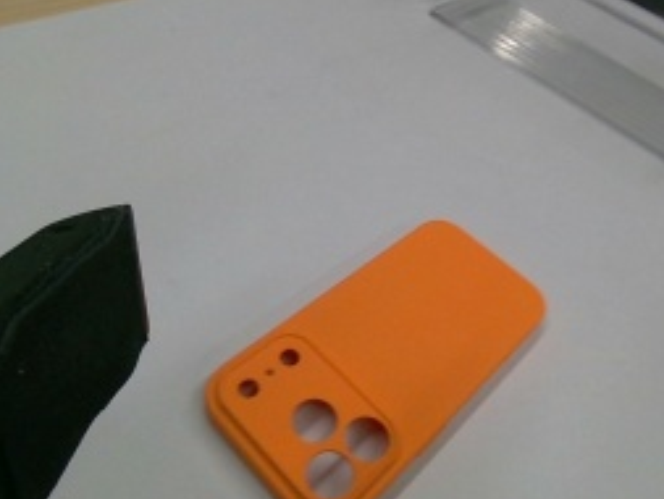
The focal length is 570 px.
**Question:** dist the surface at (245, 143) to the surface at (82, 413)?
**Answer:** 10.5 inches.

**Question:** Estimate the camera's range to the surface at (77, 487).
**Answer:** 8.1 inches.

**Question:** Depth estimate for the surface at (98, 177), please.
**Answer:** 11.7 inches.

